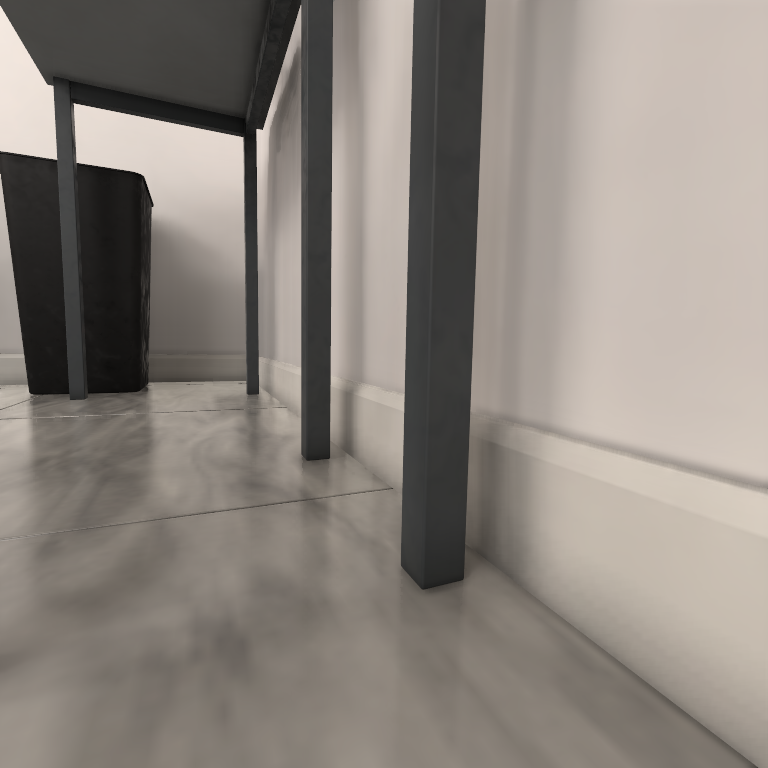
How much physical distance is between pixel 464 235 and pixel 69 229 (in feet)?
3.740

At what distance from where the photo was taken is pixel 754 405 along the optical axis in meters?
0.166

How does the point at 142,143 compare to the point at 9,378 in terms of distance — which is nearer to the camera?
the point at 9,378

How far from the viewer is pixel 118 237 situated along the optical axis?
1148mm

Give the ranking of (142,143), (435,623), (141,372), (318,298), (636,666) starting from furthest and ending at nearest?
(142,143) > (141,372) > (318,298) > (435,623) > (636,666)

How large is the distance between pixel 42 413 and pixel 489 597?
96.4cm

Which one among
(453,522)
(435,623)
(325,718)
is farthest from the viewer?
(453,522)

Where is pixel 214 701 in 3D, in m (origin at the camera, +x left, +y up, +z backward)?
(0.072, -0.135, -0.180)

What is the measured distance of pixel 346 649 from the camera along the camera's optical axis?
0.697 ft

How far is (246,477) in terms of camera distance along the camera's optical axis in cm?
47.8

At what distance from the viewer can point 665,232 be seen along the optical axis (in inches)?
7.74

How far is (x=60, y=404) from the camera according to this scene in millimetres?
975

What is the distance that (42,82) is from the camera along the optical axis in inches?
52.07

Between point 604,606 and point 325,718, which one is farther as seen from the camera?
point 604,606

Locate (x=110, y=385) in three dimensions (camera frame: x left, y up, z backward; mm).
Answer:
(767, -4, -1188)

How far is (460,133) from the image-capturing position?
0.244 metres

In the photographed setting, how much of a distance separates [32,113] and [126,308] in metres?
0.751

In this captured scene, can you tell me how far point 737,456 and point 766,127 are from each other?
127 millimetres

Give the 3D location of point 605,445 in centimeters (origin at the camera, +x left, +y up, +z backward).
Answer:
(-11.9, -3.3, -22.8)

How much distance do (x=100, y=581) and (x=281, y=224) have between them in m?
0.980

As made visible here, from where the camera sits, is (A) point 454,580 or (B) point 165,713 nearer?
(B) point 165,713

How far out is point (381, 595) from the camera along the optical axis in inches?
10.18

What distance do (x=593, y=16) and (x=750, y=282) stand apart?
0.570 feet
